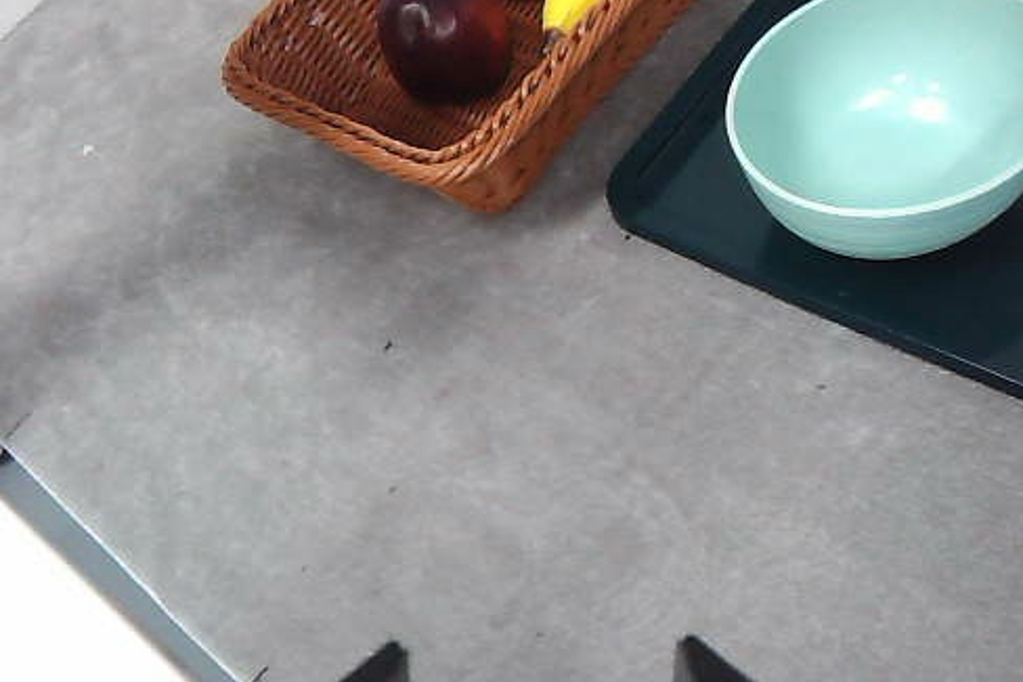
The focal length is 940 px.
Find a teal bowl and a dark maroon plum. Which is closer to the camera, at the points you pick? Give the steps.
Teal bowl: pixel (900, 110), depth ≈ 40.1 cm
Dark maroon plum: pixel (443, 28), depth ≈ 45.5 cm
Depths: 40.1 < 45.5
Answer: teal bowl
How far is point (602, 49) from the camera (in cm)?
44.1
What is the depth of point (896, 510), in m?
0.333
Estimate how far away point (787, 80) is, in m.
0.389
